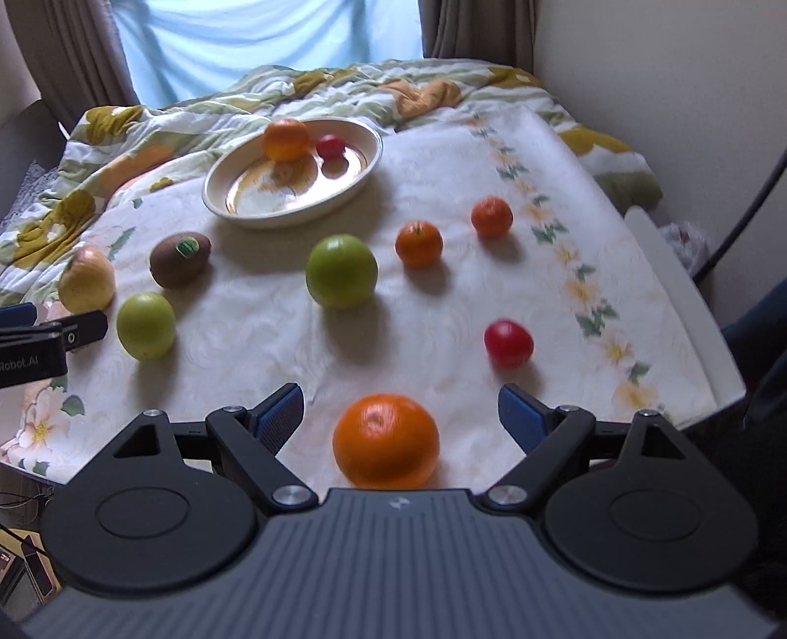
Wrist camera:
A person stands opposite the camera, facing it. Is 'reach right from the green apple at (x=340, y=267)' the right advice for getting the kiwi?
Answer: yes
Listing them left to right as the camera sees them, which should I name first, the kiwi or the tomato at (x=506, y=340)?
Answer: the kiwi
To move the view from the tomato at (x=506, y=340) over to the green apple, should the frame pan left or right?
Answer: left
